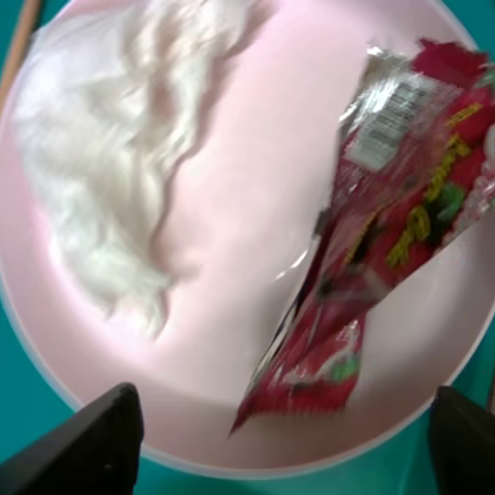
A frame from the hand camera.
Q1. To line up with the gripper, should the red wrapper travel right or left across the picture? Format: JSON
A1. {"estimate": "left"}

Q2. are my fingertips left of the pink plate at pixel (x=252, y=183)? Format: JSON
A2. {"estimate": false}

Q3. does moving the pink plate at pixel (x=252, y=183) to the red wrapper mean bringing it closer to the camera or farther from the camera? Format: JSON
A3. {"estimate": "closer"}

